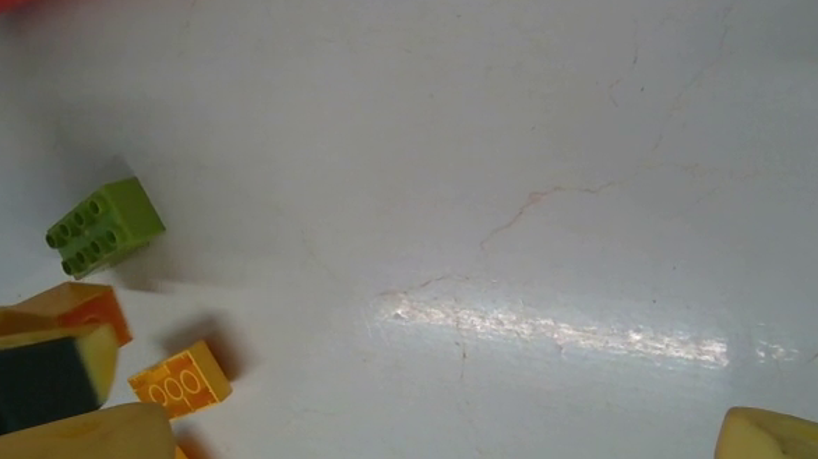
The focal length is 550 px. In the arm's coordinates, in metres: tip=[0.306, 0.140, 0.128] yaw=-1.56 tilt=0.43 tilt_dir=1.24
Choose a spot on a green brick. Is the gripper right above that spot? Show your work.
Green brick: at (115, 221)
Where the gripper would land: (572, 236)
Error right in the picture ~ -0.214 m
Error up in the picture ~ -0.017 m (measured in the arm's xy plane; from this camera angle, the point appears above the landing spot)
Picture right, in the arm's axes = (cos(yaw), sin(yaw)) = (cos(-1.56), sin(-1.56)) = (0.011, -1.000)
Picture up, in the arm's axes = (-sin(yaw), cos(yaw)) = (1.000, 0.011)
Move = error right * picture right + error up * picture up = -0.214 * (0.011, -1.000) + (-0.017) * (1.000, 0.011) = (-0.019, 0.214) m
New position = tip + move = (0.306, 0.140) + (-0.019, 0.214) = (0.287, 0.354) m
Distance to move = sqrt((-0.019)**2 + 0.214**2) = 0.215 m
Lined up (within 0.02 m)? 0.215 >= 0.02, so no
